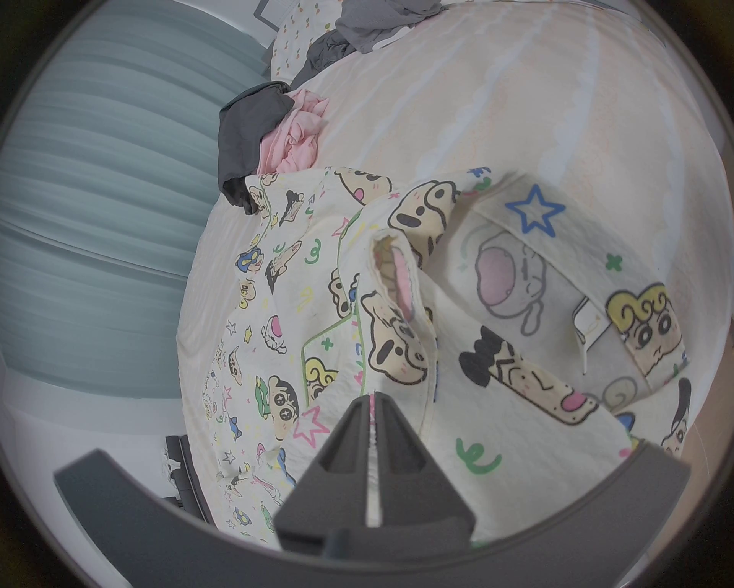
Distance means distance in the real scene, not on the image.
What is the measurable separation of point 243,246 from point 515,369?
0.394m

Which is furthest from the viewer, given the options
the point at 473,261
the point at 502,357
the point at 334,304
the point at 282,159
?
the point at 282,159

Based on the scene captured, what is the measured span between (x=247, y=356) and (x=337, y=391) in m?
0.166

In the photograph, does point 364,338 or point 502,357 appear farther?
point 364,338

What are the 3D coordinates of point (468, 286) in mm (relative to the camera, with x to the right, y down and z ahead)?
(52, -4, 94)

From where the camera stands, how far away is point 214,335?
0.350 metres

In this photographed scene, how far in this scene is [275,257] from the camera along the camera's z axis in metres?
0.198

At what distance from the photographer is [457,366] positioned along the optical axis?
0.079 meters

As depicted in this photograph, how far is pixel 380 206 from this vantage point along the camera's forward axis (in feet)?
0.393

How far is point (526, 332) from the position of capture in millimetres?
74

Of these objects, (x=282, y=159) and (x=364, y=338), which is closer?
(x=364, y=338)

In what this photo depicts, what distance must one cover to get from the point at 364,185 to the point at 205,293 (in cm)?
61.8

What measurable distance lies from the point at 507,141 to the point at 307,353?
194 millimetres

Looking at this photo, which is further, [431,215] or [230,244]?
[230,244]

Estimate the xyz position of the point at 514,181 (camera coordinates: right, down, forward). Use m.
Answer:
(0.075, -0.057, 0.077)

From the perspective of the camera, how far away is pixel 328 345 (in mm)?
129

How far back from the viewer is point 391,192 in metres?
0.123

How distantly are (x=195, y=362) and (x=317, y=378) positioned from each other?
0.615 m

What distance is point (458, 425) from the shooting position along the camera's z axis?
0.070 metres

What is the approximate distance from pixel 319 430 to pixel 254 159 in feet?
1.009

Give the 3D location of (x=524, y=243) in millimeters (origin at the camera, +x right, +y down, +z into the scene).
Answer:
(76, -24, 78)

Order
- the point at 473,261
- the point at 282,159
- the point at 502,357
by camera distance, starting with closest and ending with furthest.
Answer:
the point at 502,357
the point at 473,261
the point at 282,159

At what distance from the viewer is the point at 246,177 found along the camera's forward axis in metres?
0.219
